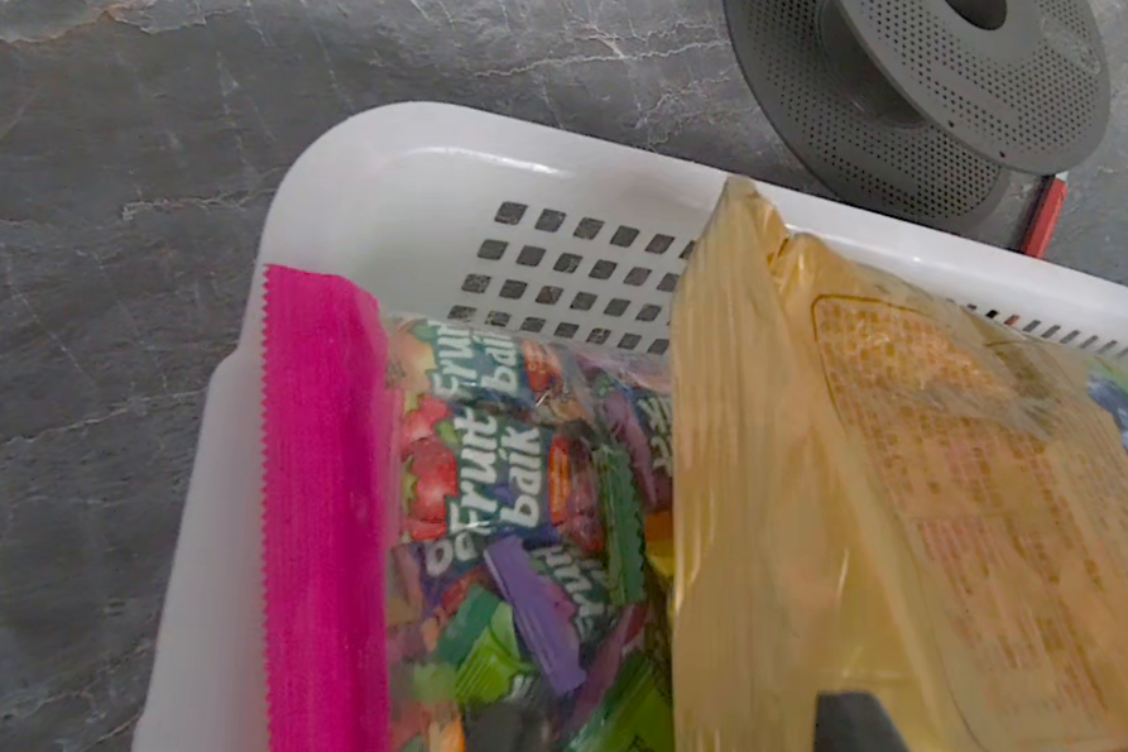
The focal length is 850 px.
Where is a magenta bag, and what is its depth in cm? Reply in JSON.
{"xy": [320, 537], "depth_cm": 14.3}
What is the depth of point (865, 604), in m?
0.131
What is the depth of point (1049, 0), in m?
0.445
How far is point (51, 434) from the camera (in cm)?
22.2
